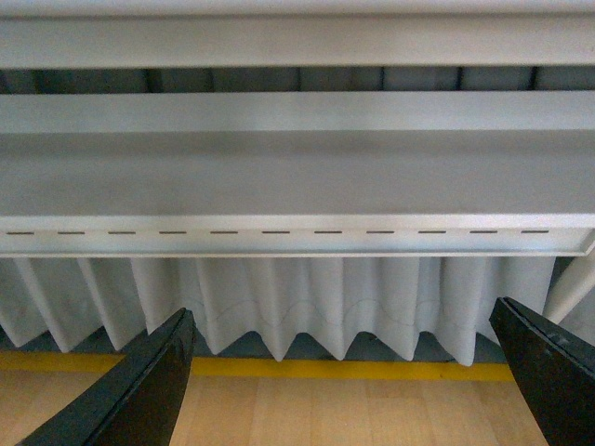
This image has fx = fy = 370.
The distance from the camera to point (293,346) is 81.5 centimeters.
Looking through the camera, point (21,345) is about 74.6 centimeters away.
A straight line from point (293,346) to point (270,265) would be 20.8 centimeters long.
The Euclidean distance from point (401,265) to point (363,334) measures 19.2 centimeters.
